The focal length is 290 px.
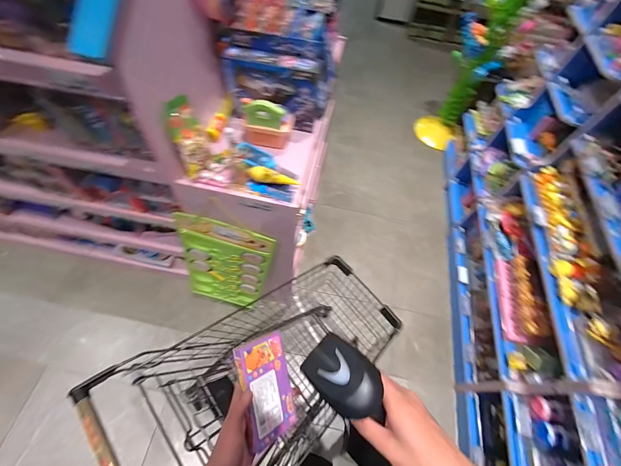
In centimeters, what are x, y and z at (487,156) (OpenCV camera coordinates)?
(99.2, -42.8, 162.2)

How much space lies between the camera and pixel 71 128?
0.78m

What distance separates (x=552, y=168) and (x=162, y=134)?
1478 millimetres

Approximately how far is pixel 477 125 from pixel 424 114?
23.26 inches

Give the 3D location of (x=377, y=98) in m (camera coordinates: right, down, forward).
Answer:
(0.570, -1.139, 2.453)

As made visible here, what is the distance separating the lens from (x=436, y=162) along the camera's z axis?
7.498 ft

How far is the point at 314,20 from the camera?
0.91 metres

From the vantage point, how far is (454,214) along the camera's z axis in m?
1.86

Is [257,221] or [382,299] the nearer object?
[257,221]

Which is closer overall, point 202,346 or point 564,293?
point 202,346

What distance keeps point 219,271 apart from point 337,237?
86.7 centimetres

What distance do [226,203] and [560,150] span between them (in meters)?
1.35

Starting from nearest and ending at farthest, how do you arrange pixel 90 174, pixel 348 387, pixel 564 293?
pixel 348 387 → pixel 90 174 → pixel 564 293

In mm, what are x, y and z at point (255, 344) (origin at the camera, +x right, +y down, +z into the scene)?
(-82, 167, 430)

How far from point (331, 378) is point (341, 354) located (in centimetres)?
3.0

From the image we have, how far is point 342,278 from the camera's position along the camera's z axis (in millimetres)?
1011

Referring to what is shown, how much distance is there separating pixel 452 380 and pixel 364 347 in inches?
27.30

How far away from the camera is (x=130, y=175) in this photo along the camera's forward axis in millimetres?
830

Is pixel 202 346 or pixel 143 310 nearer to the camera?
pixel 202 346

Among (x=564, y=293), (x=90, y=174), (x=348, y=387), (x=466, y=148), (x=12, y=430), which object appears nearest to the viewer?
(x=348, y=387)

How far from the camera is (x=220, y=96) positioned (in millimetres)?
927

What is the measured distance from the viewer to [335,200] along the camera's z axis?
2.00m

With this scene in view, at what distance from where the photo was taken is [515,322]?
1.18 metres
